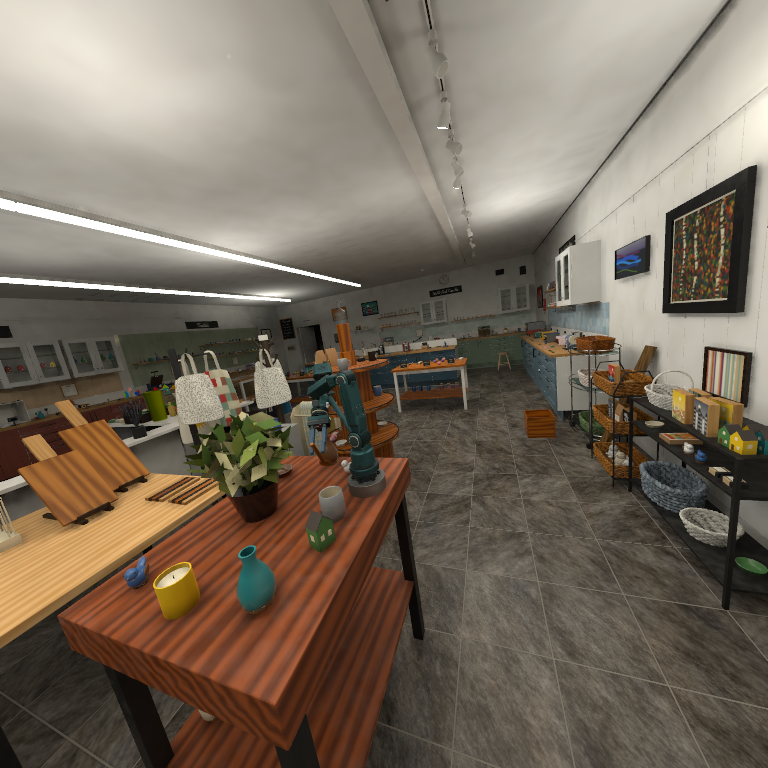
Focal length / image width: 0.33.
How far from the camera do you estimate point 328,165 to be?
8.112 feet

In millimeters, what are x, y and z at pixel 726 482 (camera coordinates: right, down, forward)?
(1604, 461, 1328)

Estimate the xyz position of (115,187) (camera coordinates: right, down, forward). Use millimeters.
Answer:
(-2216, -1622, 2341)

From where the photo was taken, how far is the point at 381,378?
24.388 ft

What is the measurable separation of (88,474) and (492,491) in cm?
286.6

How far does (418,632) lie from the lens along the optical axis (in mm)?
1414

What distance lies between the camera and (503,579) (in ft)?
5.502

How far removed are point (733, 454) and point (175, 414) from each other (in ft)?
14.920

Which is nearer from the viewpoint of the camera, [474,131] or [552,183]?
[474,131]

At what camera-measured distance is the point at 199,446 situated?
0.970 metres

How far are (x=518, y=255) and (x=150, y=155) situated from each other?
8.168 meters

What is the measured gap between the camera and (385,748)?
1071 mm

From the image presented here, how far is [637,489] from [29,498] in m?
4.576

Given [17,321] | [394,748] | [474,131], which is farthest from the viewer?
[17,321]

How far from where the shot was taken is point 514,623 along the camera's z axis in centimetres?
143.3

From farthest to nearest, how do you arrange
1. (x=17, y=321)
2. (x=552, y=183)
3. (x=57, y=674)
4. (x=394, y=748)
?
(x=17, y=321) → (x=552, y=183) → (x=57, y=674) → (x=394, y=748)

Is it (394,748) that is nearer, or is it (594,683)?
(394,748)

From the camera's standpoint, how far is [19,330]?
4.960m

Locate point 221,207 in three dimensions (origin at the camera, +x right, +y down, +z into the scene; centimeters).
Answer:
(-166.9, -181.2, 291.2)

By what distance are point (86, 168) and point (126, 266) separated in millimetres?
2683

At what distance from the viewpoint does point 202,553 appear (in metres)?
0.872

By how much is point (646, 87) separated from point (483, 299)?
6599 mm
